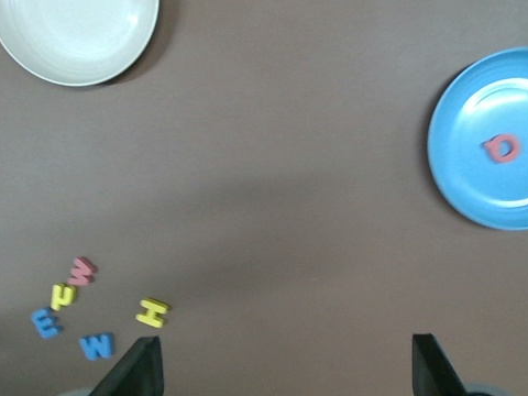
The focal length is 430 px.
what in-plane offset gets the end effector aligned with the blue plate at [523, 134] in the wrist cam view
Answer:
Right 247mm, then up 81mm.
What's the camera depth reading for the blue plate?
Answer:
476mm.
